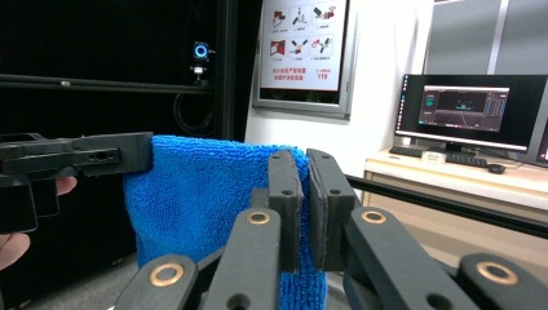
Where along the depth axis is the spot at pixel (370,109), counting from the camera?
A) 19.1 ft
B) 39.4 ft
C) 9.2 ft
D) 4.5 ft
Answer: D
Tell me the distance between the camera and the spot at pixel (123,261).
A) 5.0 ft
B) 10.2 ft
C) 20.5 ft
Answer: A
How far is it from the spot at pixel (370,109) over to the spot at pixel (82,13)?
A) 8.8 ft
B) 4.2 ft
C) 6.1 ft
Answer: B
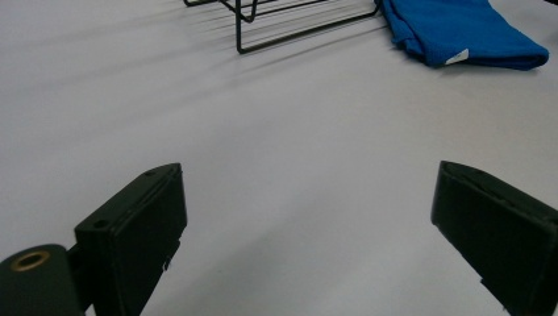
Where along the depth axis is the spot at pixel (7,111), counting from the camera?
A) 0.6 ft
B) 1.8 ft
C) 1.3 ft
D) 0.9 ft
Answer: A
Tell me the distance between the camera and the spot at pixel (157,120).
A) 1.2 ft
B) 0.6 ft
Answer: B
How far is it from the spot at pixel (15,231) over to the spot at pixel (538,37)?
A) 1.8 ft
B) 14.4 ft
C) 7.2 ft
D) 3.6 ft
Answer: A
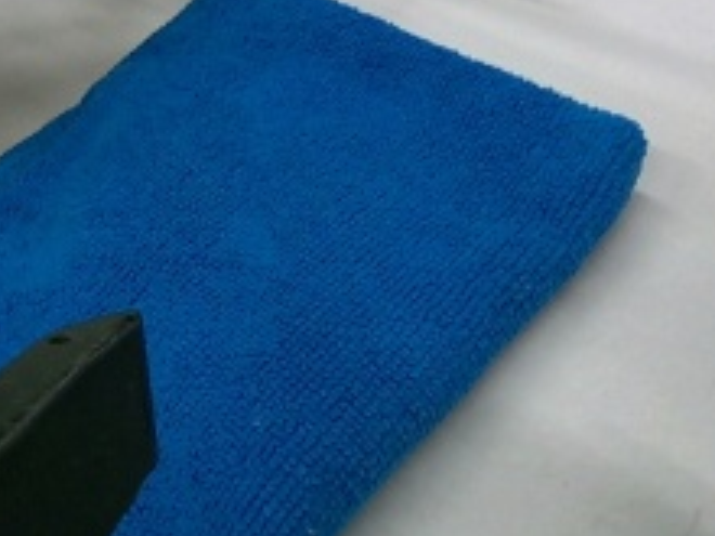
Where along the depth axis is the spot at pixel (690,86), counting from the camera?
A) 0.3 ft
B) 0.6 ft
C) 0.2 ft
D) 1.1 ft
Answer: B
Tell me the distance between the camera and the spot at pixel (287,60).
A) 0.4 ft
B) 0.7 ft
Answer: B
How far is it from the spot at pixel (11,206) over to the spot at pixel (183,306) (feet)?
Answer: 0.2 ft
